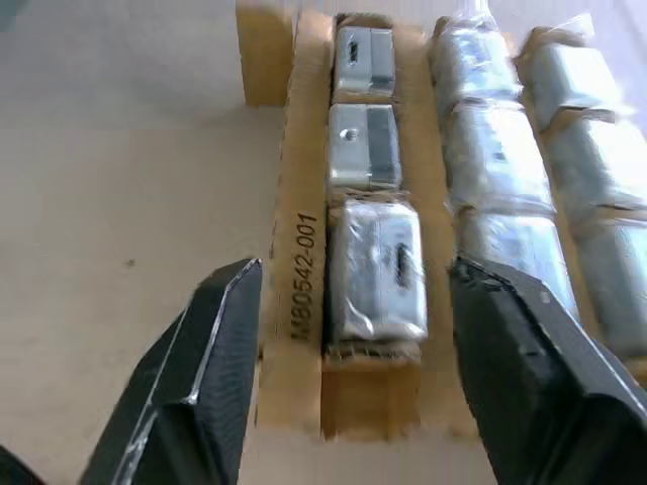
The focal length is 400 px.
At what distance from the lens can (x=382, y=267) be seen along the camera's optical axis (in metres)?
0.10

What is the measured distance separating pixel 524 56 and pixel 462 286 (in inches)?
5.17

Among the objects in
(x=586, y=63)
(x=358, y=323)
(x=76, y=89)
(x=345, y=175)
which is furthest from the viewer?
(x=76, y=89)

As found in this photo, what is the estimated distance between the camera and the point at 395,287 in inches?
3.88

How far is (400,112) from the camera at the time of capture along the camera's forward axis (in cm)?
15.2

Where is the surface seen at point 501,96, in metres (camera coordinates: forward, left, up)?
(0.140, -0.065, 0.052)

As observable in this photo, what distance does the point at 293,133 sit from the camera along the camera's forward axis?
14.4cm

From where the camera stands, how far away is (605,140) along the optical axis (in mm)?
133

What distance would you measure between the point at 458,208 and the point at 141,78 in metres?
0.17

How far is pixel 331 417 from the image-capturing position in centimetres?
10.6

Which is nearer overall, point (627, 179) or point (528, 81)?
point (627, 179)

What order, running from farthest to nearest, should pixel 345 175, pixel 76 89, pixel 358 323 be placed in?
pixel 76 89 → pixel 345 175 → pixel 358 323

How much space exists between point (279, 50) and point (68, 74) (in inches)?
4.58

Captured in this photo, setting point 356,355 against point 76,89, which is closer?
point 356,355

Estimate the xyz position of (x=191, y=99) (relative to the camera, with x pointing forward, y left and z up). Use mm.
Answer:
(199, 63, 71)

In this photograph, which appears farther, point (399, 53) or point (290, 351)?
point (399, 53)

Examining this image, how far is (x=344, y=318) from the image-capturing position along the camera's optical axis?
96mm

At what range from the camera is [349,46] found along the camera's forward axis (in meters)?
0.15

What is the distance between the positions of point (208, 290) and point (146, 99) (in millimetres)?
159

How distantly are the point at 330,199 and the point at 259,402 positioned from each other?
0.06m

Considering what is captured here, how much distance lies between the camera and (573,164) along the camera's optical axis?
0.14m

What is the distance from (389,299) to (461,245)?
39mm

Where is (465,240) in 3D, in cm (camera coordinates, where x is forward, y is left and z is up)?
(12.1, -4.5, 0.0)
